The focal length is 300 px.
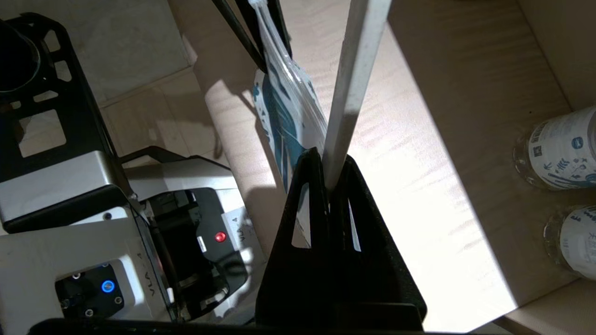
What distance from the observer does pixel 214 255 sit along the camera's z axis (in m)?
0.720

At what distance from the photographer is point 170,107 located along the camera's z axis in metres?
1.044

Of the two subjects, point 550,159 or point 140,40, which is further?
point 140,40

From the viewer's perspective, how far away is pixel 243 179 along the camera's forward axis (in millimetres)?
294

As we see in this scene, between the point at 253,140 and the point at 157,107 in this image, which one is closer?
the point at 253,140

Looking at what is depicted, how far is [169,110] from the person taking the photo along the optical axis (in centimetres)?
104.3

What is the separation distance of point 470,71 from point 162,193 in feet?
2.182

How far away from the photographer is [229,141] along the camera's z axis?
0.980ft

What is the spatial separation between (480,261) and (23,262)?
1.223ft

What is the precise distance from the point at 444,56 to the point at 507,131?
0.100 meters

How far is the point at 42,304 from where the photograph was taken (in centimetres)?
21.1

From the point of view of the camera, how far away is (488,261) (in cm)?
28.2

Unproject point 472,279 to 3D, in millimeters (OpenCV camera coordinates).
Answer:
(165, 106, 279)

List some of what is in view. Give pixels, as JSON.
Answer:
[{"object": "bag", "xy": [284, 107]}, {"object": "comb", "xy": [355, 78]}]

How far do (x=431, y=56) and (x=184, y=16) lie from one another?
259 millimetres

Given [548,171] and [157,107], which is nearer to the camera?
[548,171]

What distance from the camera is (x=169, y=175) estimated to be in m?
0.729

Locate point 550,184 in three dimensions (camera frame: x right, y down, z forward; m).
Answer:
(0.232, 0.016, 0.272)
